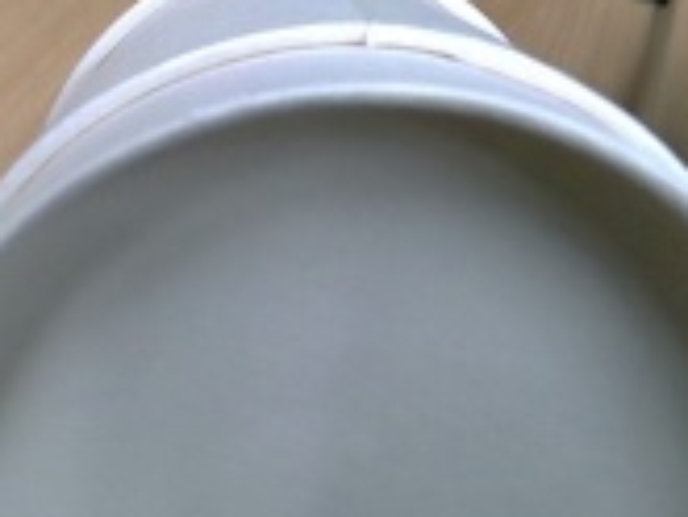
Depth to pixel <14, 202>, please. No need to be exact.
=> The camera is 6 centimeters from pixel <14, 202>.
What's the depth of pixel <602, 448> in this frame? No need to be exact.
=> Pixel <602, 448> sits about 7 centimeters away.
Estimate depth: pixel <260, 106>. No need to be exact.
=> Roughly 6 centimeters from the viewpoint.
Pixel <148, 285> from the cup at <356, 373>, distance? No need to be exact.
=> Roughly 2 centimeters in a straight line.
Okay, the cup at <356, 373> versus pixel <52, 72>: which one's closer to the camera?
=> Should be the cup at <356, 373>.
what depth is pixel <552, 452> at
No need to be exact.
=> Its depth is about 7 centimeters.
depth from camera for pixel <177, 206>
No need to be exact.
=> About 7 centimeters.
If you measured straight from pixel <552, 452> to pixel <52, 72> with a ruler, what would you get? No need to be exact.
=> approx 31 centimeters
